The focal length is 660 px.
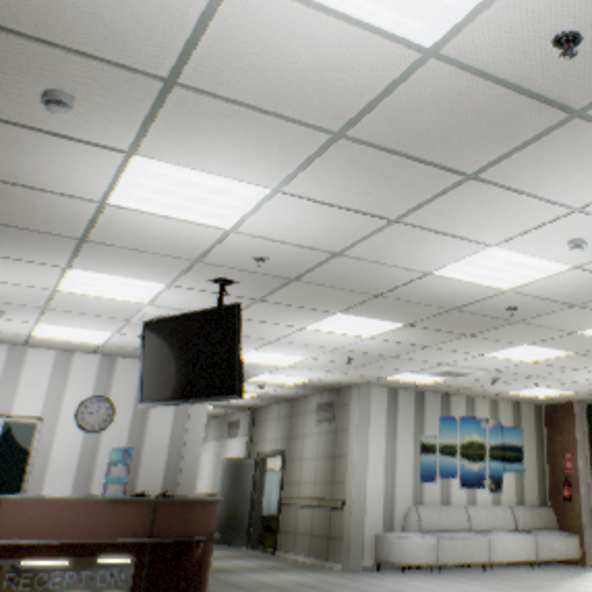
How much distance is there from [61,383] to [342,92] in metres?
9.46

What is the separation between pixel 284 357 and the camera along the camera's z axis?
11.3 metres

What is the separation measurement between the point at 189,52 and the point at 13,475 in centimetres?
895

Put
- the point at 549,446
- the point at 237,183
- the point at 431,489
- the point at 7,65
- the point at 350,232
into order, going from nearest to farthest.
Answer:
the point at 7,65 → the point at 237,183 → the point at 350,232 → the point at 431,489 → the point at 549,446

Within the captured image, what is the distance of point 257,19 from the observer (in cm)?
296

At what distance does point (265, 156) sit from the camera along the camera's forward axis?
170 inches

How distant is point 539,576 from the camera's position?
1225cm

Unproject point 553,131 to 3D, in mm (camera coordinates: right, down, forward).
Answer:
(1514, -963, 3605)

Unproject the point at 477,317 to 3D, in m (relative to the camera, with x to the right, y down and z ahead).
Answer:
(2.24, 0.25, 7.99)

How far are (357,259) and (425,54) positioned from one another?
3.24m

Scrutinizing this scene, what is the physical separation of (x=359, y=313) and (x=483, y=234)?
9.99ft

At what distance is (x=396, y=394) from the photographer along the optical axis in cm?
1410

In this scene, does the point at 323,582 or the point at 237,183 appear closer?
the point at 237,183

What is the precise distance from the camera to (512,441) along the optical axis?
14981 millimetres

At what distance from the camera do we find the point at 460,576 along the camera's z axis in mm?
12230

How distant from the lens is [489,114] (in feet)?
11.5

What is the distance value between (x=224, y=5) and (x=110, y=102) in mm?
1208

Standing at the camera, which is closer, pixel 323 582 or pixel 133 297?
pixel 133 297

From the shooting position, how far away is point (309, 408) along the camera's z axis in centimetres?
1584

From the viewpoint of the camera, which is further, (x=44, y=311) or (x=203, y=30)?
(x=44, y=311)

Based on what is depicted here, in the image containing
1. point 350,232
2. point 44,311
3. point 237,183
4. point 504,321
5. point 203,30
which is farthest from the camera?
point 44,311

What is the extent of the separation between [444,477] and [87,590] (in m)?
7.91

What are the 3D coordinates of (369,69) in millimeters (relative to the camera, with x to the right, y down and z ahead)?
(375, -1159, 3233)
